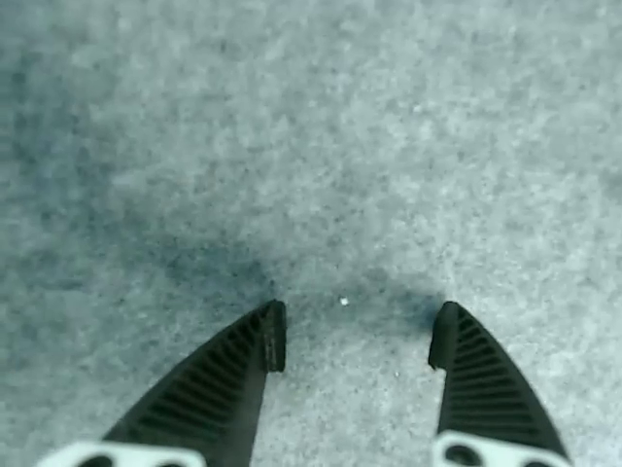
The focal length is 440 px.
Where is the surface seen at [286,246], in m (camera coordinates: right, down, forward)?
(-0.010, 0.003, 0.115)

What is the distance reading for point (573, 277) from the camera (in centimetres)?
12.5

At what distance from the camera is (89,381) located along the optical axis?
0.379 ft

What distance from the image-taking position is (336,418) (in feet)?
0.407

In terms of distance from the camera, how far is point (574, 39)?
11.5 cm

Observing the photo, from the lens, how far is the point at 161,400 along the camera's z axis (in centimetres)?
8.4

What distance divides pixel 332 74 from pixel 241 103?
2.4 cm

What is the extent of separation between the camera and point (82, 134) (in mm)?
105

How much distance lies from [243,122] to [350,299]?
0.054 metres

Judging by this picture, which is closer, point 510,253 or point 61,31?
point 61,31

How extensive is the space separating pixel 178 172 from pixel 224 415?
0.058 meters

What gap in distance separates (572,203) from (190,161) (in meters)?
0.103

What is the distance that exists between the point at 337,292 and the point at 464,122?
5.6 centimetres

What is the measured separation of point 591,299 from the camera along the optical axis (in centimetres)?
12.7

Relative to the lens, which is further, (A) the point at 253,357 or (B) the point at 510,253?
(B) the point at 510,253

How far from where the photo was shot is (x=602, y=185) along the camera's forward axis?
122 mm

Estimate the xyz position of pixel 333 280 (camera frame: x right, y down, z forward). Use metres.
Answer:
(0.003, 0.013, 0.118)

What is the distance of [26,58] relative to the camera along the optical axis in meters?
0.102

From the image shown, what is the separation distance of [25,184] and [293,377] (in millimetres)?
84

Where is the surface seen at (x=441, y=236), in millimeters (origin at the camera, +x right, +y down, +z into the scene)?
(32, 1, 119)
